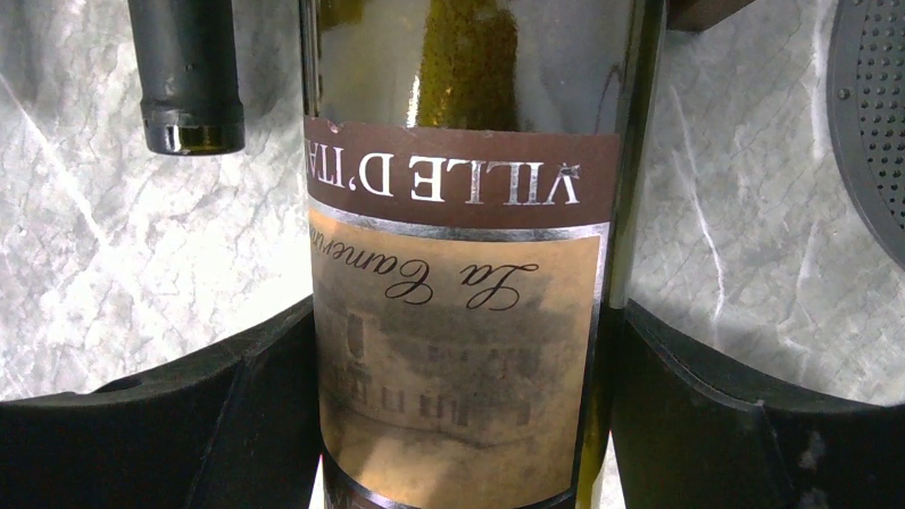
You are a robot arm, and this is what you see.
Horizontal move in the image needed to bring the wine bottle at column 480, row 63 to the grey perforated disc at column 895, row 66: right.
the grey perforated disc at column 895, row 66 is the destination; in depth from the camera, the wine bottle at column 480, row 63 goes farther
